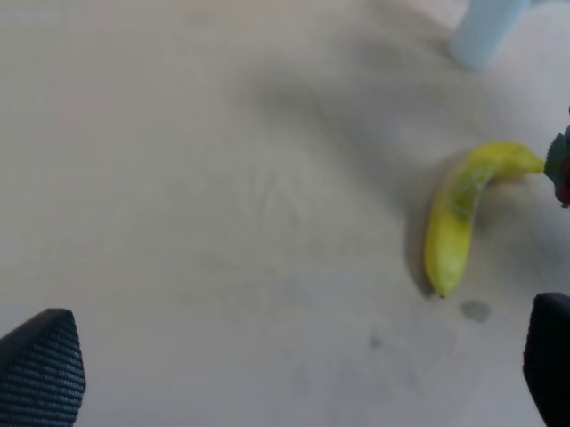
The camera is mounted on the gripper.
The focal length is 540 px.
Input: What's the approach-axis offset to the banana at pixel column 501, row 159 from the fingertips? Measure in cm.
Output: 37.2
Input: What lateral offset do the fingertips have to make up to be aligned with the banana at pixel column 501, row 159? Measure in cm. Positive means right.
Output: 19.4
